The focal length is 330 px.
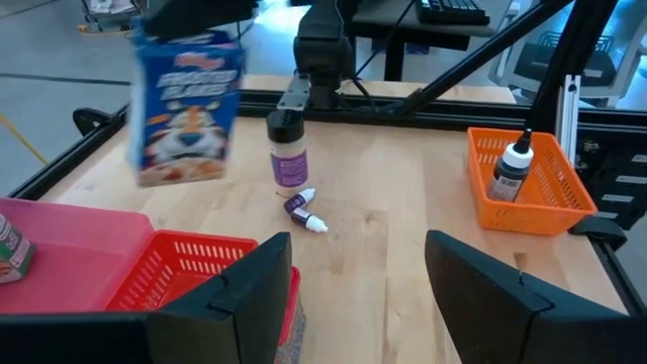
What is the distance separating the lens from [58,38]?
3.549 meters

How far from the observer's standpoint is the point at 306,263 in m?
0.370

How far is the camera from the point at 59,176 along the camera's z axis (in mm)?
487

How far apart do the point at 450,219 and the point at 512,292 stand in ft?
1.206

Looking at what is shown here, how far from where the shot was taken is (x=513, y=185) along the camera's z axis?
36.6cm

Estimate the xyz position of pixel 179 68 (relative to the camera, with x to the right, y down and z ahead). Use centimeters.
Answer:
(-10.2, -8.2, 22.8)

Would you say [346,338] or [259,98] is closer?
[346,338]

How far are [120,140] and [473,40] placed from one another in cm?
81.4

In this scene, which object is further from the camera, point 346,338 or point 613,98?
point 613,98

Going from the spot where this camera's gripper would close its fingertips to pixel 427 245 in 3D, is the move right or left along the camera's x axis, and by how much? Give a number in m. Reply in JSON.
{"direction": "right", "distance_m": 0.023}

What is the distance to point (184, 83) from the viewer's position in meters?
0.235

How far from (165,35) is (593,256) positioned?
1.554 ft

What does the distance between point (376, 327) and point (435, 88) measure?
0.379 metres

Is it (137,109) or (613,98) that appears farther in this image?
(613,98)

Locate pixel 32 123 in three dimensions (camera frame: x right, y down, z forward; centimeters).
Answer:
(-201.2, -42.0, 222.4)

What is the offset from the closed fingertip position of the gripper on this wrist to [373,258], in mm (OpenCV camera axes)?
(44, 64, 262)

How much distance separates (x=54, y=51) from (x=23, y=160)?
2.030 m

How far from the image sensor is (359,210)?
42.8 cm

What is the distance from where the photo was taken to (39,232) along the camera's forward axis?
38.0 centimetres

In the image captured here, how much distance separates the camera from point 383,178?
0.473 metres

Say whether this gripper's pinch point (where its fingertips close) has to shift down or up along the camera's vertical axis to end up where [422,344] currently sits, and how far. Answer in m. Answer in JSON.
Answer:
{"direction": "down", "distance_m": 0.128}

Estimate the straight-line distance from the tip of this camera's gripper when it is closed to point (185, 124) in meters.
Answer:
0.196

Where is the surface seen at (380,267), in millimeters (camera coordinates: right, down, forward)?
(61, 91, 362)

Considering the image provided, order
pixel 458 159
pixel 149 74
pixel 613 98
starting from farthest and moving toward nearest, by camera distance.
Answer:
pixel 613 98 > pixel 458 159 > pixel 149 74

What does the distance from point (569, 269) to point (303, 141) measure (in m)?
0.332

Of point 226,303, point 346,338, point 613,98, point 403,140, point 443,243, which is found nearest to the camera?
point 226,303

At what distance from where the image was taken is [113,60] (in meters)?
3.056
